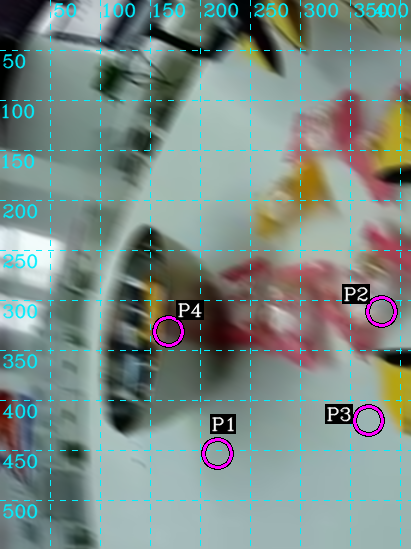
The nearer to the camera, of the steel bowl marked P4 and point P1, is the steel bowl marked P4.
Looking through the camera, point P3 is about 0.156m away.
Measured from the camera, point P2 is 0.154m away.
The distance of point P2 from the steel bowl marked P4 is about 0.139m.
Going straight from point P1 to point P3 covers 0.171m.
